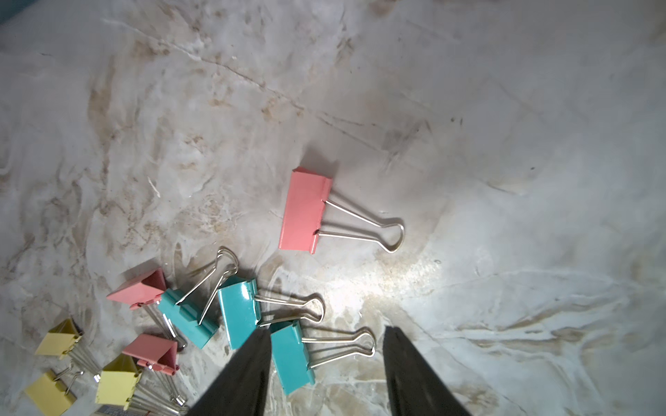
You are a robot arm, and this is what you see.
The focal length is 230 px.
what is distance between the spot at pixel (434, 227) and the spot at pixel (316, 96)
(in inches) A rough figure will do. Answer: The distance from the spot at pixel (434, 227) to the spot at pixel (316, 96) is 4 inches.
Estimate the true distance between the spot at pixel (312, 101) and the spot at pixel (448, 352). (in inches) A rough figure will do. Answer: A straight line from the spot at pixel (312, 101) to the spot at pixel (448, 352) would be 7 inches long.
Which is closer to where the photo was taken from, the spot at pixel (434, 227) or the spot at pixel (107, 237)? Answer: Between the spot at pixel (434, 227) and the spot at pixel (107, 237), the one that comes first in depth is the spot at pixel (434, 227).
